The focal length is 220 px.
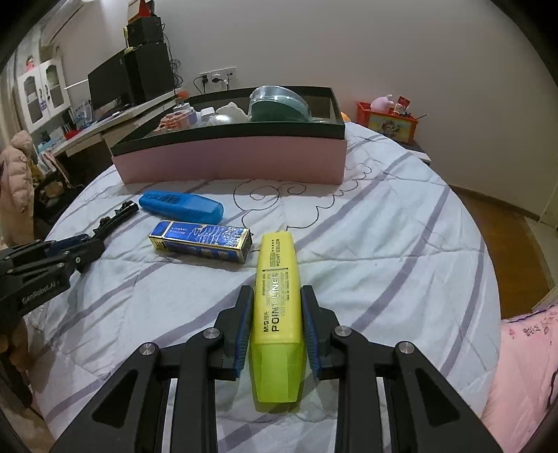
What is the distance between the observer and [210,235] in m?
0.140

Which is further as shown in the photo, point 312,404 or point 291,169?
point 291,169

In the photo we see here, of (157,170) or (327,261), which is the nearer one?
(327,261)

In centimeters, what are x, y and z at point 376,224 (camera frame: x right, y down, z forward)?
(7.6, -1.1, 14.8)

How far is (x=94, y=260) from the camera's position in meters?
0.143

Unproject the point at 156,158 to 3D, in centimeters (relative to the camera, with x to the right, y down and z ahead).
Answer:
(-12.9, -8.9, 19.8)

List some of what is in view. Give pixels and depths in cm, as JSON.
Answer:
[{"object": "red box", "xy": [386, 124], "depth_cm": 89.7}, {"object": "blue highlighter", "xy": [181, 206], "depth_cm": 16.4}, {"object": "yellow highlighter", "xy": [277, 307], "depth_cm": 10.0}]

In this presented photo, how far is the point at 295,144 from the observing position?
0.550 ft

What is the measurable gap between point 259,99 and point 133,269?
0.191 meters

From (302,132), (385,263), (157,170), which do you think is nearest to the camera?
(385,263)

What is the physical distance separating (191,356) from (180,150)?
0.633 ft

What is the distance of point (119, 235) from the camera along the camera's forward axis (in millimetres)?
164

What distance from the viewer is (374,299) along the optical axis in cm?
10.9

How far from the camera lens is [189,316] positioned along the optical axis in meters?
0.113

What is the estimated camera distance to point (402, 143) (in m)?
0.929

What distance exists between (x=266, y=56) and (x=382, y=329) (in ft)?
4.436

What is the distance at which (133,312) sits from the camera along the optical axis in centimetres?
11.3
